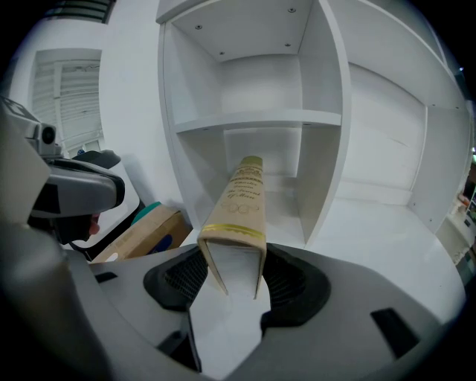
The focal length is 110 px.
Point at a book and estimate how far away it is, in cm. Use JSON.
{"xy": [232, 237], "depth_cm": 6.2}
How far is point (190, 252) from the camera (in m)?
0.070
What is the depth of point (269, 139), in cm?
34.4
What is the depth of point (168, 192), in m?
0.622
